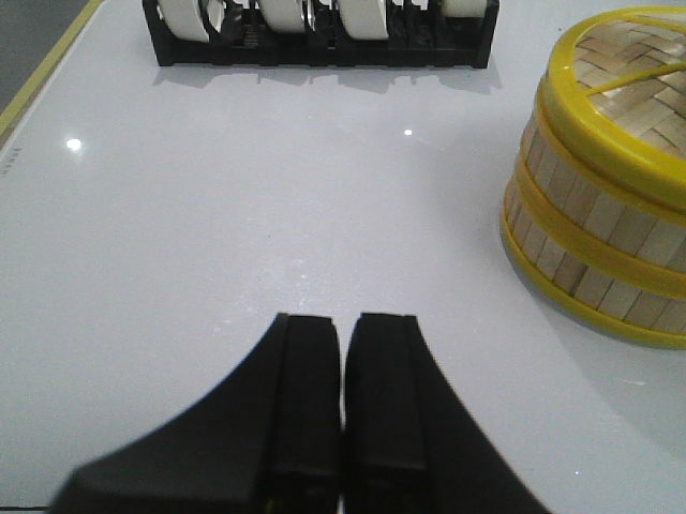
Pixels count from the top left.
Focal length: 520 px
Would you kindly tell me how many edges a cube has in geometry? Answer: Twelve edges
Less than 830 millimetres from the camera: is that where the surface at 38,408 is? True or false? Answer: true
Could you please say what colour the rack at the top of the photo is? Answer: Black
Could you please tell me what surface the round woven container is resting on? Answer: A smooth white tabletop
What distance separates the rack at pixel 322,28 from the camera? Answer: 650 millimetres
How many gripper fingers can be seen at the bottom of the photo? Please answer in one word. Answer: Two
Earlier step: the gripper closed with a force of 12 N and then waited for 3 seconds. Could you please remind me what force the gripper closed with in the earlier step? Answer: 12 N
